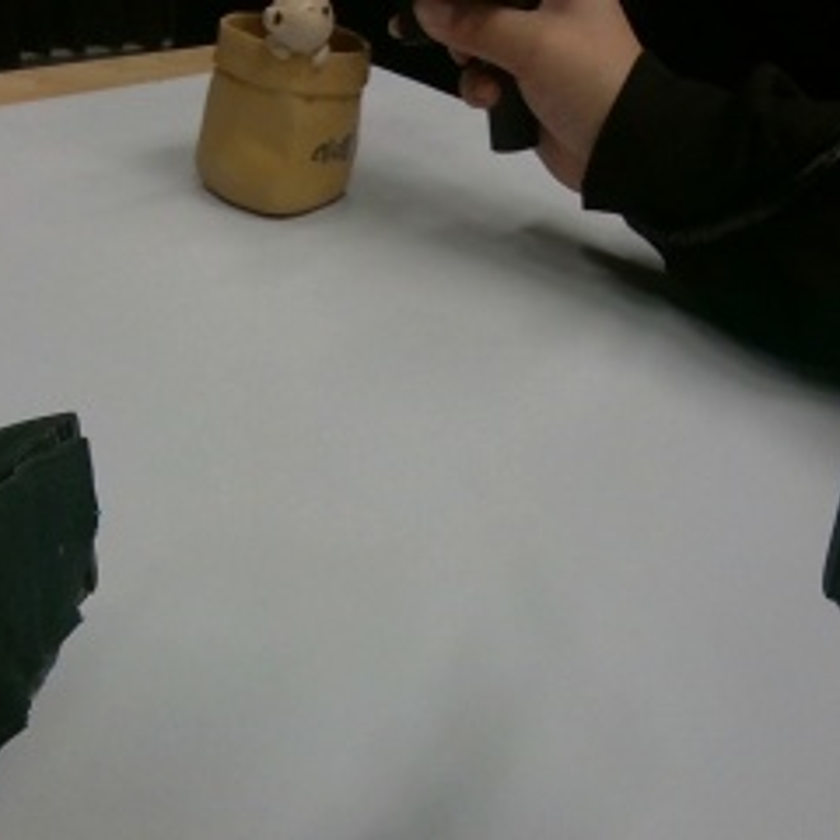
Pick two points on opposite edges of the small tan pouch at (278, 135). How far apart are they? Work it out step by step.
Actual span ≈ 6.9 cm
Edge pixels: (266, 210), (291, 58)
Span in pixels = √((291 − 266)² + (210 − 58)²) = 154 px
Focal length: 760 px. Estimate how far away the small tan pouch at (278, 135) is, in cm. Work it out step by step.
Depth = focal length × actual span ÷ span in pixels = 760 × 6.9 ÷ 154 = 34.1 cm
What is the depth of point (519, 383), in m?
0.31
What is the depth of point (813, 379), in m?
0.36
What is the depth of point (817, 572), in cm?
25.5
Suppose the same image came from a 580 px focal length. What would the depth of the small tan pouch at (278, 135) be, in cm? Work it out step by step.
Depth = focal length × actual span ÷ span in pixels = 580 × 6.9 ÷ 154 = 26.0 cm
